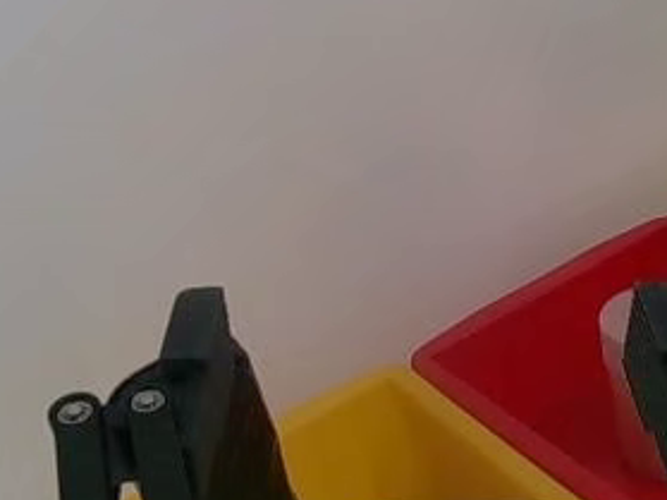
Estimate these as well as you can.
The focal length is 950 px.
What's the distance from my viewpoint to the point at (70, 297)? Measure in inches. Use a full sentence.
Relative to the camera, the point at (70, 297) sits at a depth of 17.9 in.

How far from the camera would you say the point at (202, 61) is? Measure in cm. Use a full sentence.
The distance between the lens and the point at (202, 61) is 45.0 cm.

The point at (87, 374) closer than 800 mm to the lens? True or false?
True

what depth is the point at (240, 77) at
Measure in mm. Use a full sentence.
The distance from the camera to the point at (240, 77) is 461 mm.

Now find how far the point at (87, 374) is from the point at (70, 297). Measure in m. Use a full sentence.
A straight line from the point at (70, 297) to the point at (87, 374) would be 0.041 m long.

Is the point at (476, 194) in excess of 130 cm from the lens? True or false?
False

